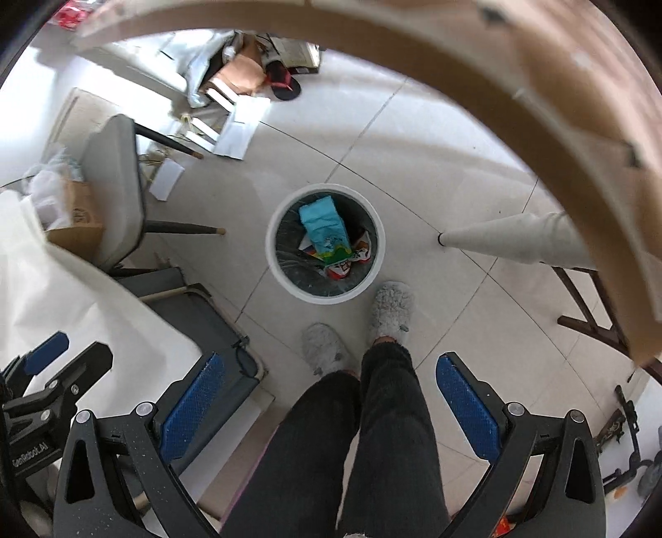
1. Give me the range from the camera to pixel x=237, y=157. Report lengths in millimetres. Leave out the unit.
806
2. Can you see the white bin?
Yes
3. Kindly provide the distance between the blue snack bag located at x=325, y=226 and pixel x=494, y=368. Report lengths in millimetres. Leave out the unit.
789
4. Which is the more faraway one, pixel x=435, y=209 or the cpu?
Not in the image
